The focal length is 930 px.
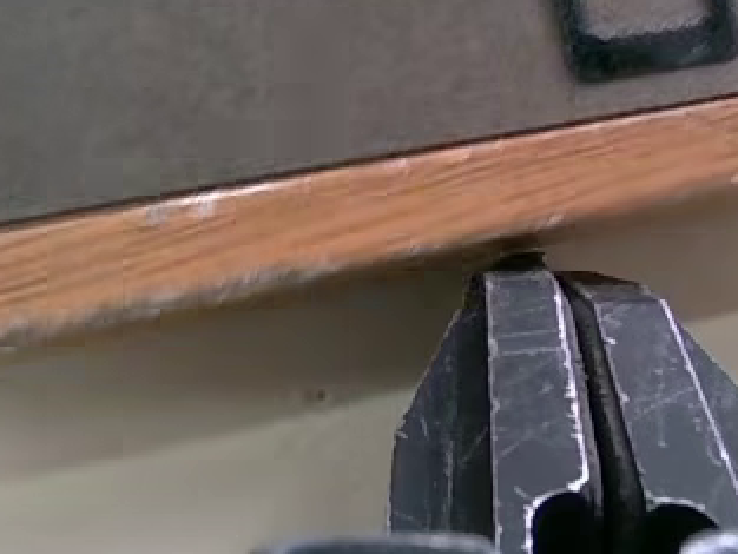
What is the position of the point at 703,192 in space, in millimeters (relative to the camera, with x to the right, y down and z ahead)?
(38, -10, 102)

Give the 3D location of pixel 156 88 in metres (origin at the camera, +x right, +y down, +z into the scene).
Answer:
(-0.022, -0.019, 0.099)

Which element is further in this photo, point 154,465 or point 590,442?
point 154,465

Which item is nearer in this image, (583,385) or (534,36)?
(583,385)

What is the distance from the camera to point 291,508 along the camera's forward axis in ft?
0.378

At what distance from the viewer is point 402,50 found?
10.2 centimetres

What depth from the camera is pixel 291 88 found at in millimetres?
101

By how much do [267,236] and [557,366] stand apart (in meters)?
0.035

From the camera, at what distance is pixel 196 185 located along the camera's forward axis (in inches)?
3.82

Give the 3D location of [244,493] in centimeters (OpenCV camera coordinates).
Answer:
(-1.5, 2.6, 11.6)

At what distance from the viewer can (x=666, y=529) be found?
63 mm

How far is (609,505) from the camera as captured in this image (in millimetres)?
66

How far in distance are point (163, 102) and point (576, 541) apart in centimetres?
6.2

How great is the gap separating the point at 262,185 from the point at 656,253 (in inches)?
2.19

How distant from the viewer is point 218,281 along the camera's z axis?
94mm

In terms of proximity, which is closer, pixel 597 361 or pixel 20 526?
pixel 597 361

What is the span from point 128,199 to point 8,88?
0.65 inches

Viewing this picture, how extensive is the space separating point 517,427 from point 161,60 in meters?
0.057

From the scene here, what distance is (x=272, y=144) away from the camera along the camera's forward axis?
9.9cm

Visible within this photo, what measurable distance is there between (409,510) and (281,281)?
0.034m

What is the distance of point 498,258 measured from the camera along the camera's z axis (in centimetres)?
10.8
